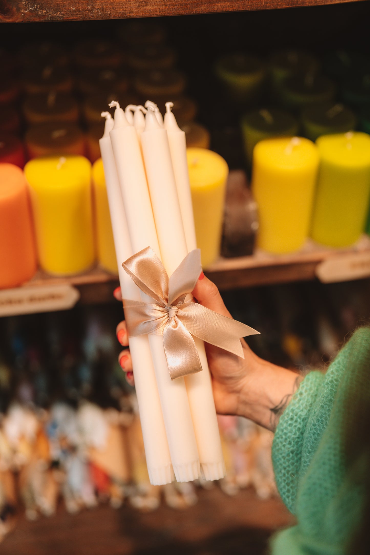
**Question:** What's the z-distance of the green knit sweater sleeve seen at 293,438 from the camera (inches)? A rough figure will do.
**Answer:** 23 in

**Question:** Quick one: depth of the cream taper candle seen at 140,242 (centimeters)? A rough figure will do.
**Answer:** 54 cm

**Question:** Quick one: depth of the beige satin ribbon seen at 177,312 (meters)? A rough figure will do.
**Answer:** 0.54 m

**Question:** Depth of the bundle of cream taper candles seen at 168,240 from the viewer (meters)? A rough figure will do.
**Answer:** 0.54 m

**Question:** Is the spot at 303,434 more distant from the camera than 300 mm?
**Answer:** Yes

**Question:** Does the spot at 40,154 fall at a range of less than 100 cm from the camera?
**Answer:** Yes

